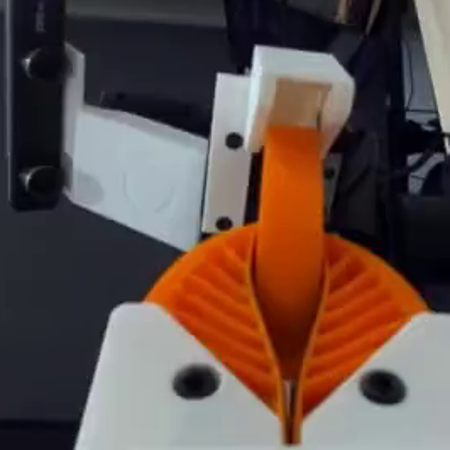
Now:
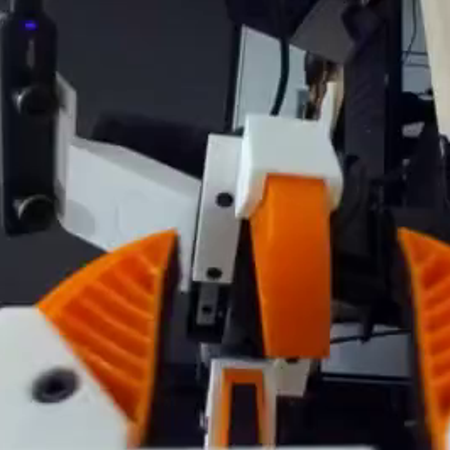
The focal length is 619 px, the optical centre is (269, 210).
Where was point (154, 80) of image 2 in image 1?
hidden
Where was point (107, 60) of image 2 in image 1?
hidden
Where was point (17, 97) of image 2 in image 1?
[26, 60]
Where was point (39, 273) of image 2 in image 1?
[41, 334]
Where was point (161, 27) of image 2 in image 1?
[166, 93]
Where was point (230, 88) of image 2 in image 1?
hidden
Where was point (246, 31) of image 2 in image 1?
hidden
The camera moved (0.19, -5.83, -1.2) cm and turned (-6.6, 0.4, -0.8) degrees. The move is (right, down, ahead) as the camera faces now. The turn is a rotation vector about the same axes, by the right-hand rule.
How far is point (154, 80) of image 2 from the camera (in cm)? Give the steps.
In image 1: hidden, so can't triangulate
Depth: about 285.2 cm
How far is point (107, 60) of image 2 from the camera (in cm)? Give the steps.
In image 1: hidden, so can't triangulate
Depth: about 289.4 cm
